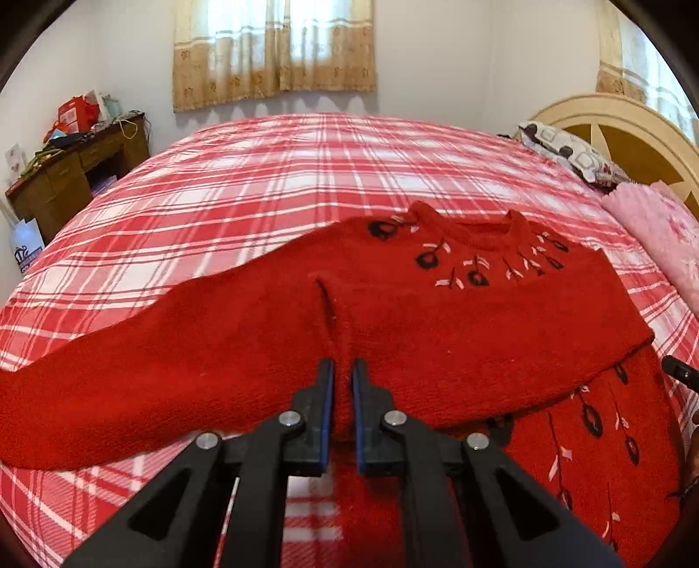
**Tell me how far into the scene the point at x=394, y=242 sits, measured from the camera. (in mm) Answer in JSON.**
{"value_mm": 241}

**Does the photo show a red-and-white plaid bed? Answer in JSON.**
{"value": true}

**Depth of the red knitted sweater located at x=437, y=315 from the viewer (mm)? Answer in JSON.**
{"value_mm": 175}

**Measure the point at x=161, y=341 to the point at x=281, y=289, straight line. (in mm) Answer in JSON.**
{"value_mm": 96}

